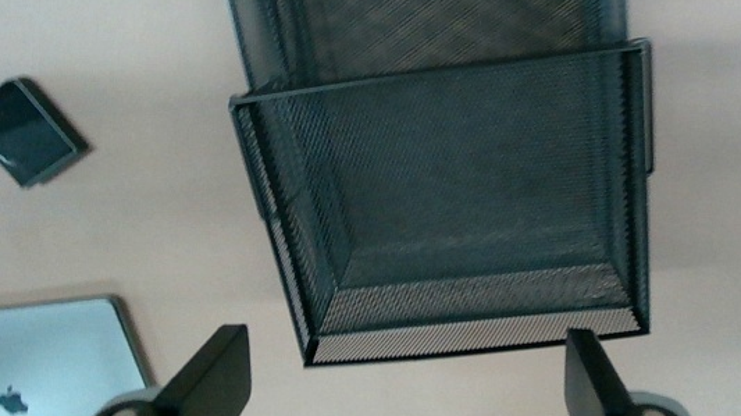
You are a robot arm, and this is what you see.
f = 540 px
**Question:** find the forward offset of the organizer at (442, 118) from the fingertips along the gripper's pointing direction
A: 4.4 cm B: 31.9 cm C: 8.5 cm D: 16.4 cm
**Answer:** B: 31.9 cm

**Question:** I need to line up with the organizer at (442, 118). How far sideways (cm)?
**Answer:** 0.9 cm to the right

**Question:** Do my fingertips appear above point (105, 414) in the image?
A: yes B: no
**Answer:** A: yes

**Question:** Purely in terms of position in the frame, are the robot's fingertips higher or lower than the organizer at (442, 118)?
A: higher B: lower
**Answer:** B: lower

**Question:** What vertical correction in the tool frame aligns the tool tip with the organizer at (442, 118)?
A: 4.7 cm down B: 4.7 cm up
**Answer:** B: 4.7 cm up

